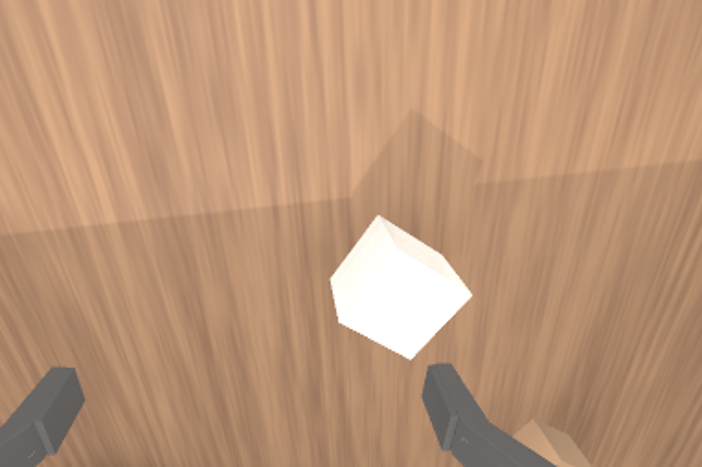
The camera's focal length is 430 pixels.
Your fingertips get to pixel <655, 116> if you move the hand 7.0 inches to the right, 2.2 inches up and 4.5 inches forward.
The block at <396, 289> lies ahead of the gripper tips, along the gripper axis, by 2.7 inches.
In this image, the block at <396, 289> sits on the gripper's right.
